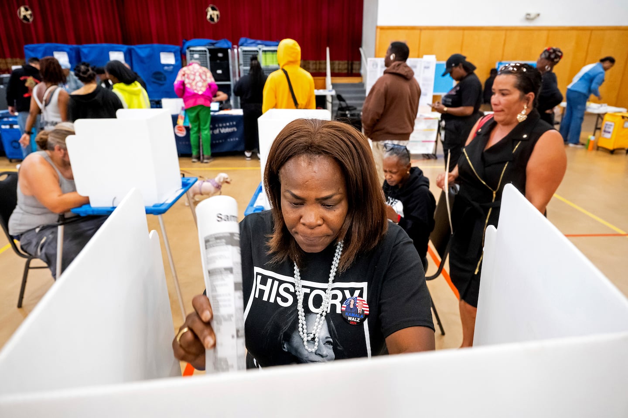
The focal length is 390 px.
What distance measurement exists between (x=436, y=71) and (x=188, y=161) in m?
5.46

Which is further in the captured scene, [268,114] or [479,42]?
[479,42]

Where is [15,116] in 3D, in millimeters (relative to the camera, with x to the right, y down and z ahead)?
(-4743, -1471, 6180)

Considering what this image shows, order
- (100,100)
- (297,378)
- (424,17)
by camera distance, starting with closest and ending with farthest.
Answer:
(297,378) → (100,100) → (424,17)

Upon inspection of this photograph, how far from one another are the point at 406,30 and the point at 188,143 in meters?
5.69

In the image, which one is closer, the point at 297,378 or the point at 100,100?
the point at 297,378

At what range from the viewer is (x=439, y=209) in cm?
235

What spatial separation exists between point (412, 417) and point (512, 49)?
35.2 ft

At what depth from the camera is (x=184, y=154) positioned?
6824mm

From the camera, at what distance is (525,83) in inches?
69.6

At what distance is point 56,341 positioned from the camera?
1.81ft

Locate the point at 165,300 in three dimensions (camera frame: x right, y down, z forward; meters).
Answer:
(-0.41, 0.25, 1.07)

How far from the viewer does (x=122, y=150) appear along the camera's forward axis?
2.08 m

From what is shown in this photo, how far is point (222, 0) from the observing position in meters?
10.1

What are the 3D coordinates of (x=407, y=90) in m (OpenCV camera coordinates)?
(0.98, -1.24, 4.07)

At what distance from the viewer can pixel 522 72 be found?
70.2 inches

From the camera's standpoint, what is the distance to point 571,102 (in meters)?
7.33

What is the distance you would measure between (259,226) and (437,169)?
5307mm

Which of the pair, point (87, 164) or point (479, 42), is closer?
point (87, 164)

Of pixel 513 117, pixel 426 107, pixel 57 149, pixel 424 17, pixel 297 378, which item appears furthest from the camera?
pixel 424 17

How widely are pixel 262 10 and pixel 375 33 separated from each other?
324 cm

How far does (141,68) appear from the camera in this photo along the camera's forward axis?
8969mm

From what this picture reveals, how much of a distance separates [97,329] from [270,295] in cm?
47
